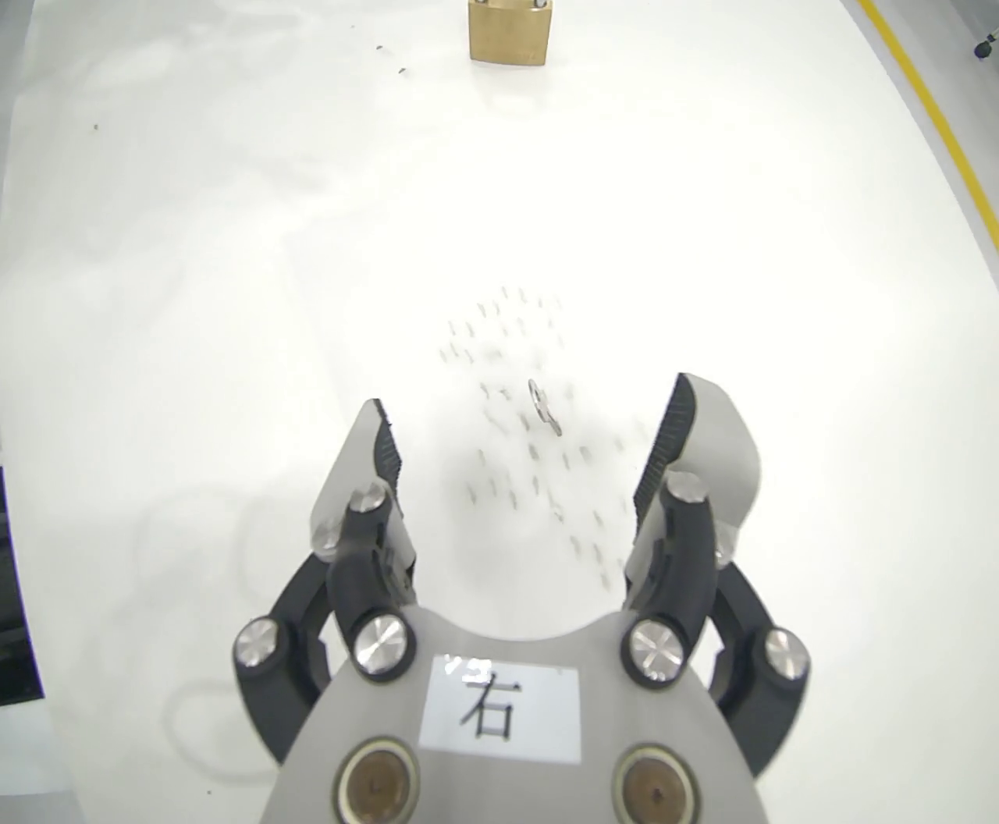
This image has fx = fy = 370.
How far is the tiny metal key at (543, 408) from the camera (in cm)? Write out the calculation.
Actual size ~ 2.9 cm
Opposite edges: (530, 379), (555, 434)
Apparent size = sqrt((555 - 530)**2 + (434 - 379)**2) = 60 px
Depth = focal length * actual size / apparent size = 370 * 2.9 / 60 = 17.9 cm
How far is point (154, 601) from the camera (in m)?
0.16
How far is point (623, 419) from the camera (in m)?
0.18
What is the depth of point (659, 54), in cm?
21.4
